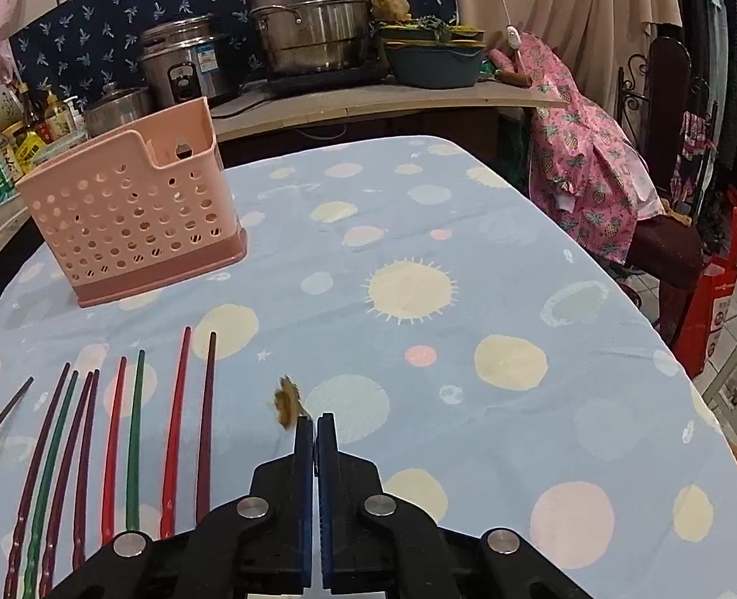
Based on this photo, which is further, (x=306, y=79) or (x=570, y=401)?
(x=306, y=79)

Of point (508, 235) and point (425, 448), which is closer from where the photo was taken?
point (425, 448)

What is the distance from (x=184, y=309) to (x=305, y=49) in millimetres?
733

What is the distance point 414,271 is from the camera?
306 millimetres

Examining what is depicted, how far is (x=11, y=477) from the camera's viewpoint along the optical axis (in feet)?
0.569

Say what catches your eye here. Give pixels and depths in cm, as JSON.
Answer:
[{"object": "small gold flower-bowled spoon", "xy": [285, 399], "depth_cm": 22.4}]

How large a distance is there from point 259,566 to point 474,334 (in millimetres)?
214

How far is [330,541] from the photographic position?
67 millimetres

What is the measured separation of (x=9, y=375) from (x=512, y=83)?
3.644 feet

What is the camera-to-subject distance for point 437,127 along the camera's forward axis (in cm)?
82.0

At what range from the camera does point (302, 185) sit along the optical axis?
18.00 inches

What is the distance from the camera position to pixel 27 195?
9.40 inches

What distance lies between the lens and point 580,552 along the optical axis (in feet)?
0.455

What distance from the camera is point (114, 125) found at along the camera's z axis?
74.4cm

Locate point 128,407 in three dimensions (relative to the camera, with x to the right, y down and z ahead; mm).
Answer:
(-161, 72, 224)

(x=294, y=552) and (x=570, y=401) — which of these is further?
(x=570, y=401)

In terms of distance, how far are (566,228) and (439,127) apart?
418 mm

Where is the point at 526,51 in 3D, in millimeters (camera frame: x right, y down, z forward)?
(472, -708, 899)
